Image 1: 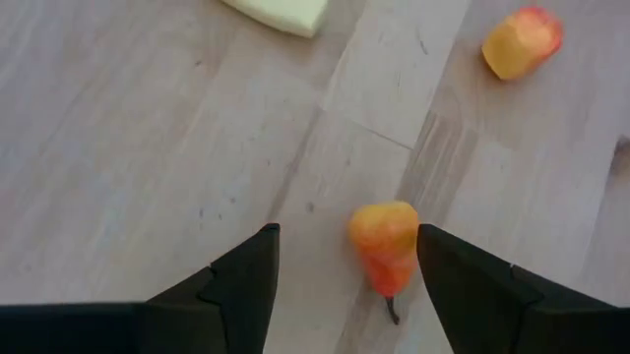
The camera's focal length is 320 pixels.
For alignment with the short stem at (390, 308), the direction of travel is right.
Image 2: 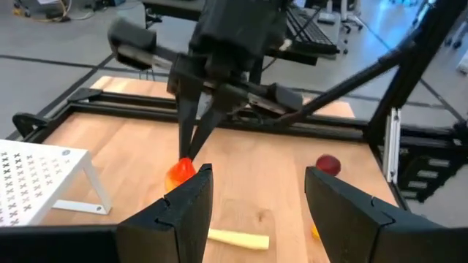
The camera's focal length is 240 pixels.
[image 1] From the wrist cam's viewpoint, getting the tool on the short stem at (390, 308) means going down.
